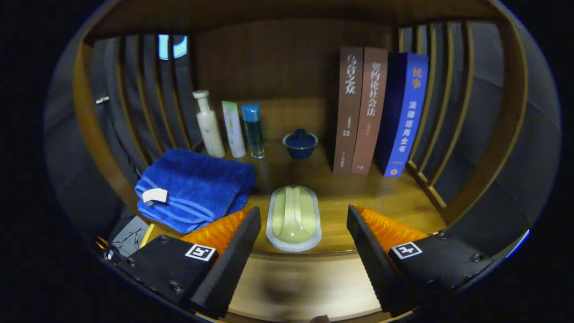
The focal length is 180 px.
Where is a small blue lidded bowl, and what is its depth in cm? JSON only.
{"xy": [300, 144], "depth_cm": 36.4}
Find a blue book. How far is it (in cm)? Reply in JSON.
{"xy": [404, 112], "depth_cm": 25.9}
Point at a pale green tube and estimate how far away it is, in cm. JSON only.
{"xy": [233, 128], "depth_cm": 36.7}
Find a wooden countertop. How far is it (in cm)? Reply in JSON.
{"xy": [388, 191], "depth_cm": 28.9}
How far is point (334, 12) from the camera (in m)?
0.285
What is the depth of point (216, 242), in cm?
7.8
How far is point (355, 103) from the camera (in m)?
0.272
